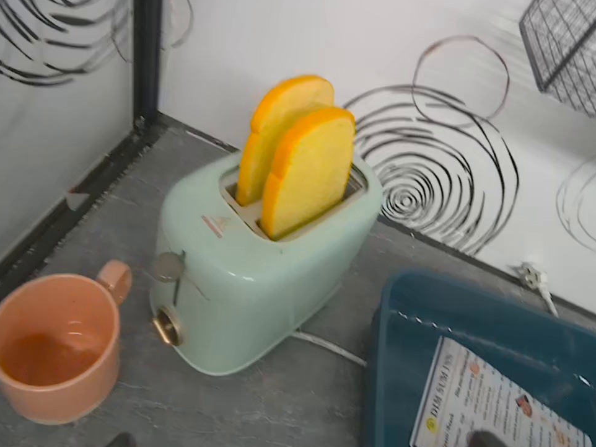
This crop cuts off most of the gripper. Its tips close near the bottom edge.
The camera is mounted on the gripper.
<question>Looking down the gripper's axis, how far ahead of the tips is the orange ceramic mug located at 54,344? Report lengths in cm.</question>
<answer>21.9</answer>
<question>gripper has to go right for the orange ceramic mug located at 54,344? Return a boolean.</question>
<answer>False</answer>
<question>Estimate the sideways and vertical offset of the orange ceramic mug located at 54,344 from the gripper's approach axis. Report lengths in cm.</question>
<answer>left: 22.2, then down: 18.5</answer>
